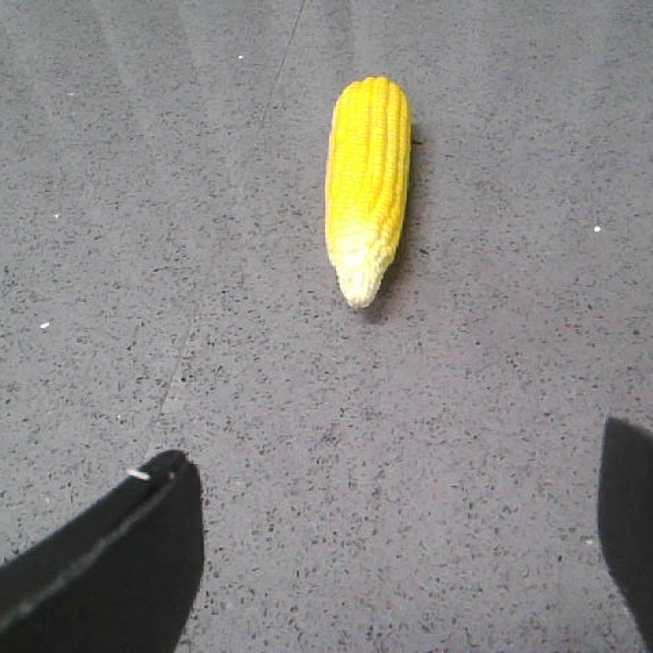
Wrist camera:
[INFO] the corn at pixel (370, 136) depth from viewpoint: 39.5 centimeters
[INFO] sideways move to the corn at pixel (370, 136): left: 1.8 centimeters
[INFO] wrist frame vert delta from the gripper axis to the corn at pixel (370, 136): up: 2.8 centimeters
